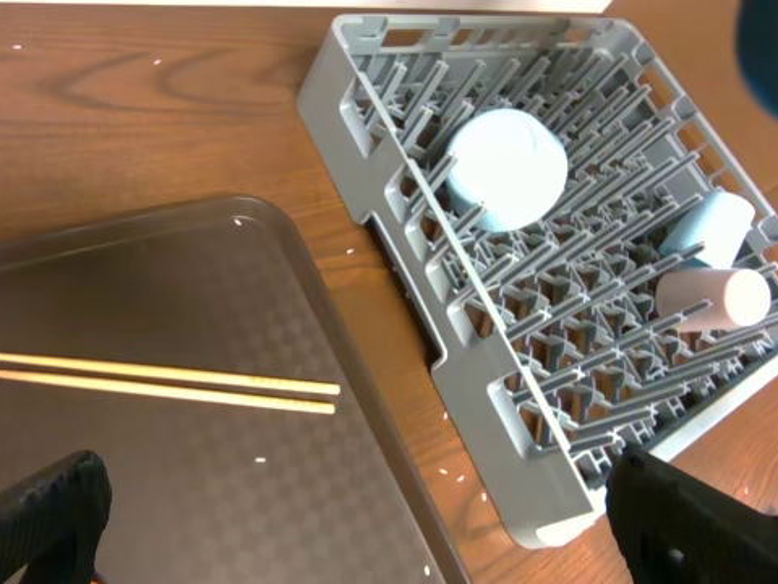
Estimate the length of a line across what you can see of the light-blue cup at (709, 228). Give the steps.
True size ≈ 6.7 cm
Edges: (685, 216), (741, 245)
Apparent size = √((741 - 685)² + (245 - 216)²) = 63 px
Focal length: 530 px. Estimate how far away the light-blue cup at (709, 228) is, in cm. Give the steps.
Depth = focal length · true size / apparent size = 530 · 6.7 / 63 = 56.4 cm
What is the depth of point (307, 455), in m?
0.394
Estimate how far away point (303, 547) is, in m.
0.366
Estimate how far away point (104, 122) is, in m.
0.456
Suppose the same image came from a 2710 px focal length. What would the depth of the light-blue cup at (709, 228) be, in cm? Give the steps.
Depth = focal length · true size / apparent size = 2710 · 6.7 / 63 = 288.2 cm
